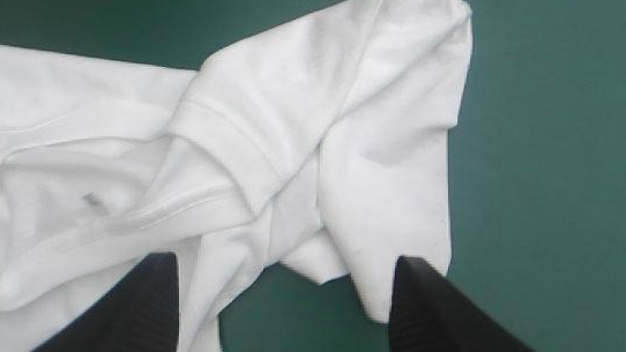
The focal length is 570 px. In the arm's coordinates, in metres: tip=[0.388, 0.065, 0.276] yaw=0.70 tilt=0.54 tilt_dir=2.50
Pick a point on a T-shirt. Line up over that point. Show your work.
T-shirt: pixel (62, 166)
Spot straight below the gripper: (324, 263)
Offset right in the picture: about -0.142 m
Offset up in the picture: about 0.049 m
Picture right, in the arm's axes = (cos(yaw), sin(yaw)) = (cos(0.70), sin(0.70)) = (0.765, 0.644)
Picture up, in the arm's axes = (-sin(yaw), cos(yaw)) = (-0.644, 0.765)
Move = offset right * picture right + offset up * picture up = -0.142 * (0.765, 0.644) + 0.049 * (-0.644, 0.765) = (-0.140, -0.054) m
Target = tip + move = (0.388, 0.065) + (-0.140, -0.054) = (0.248, 0.011) m
Distance to move = sqrt((-0.140)^2 + (-0.054)^2) = 0.150 m
Already lined up (within 0.02 m)? 0.150 >= 0.02, so no
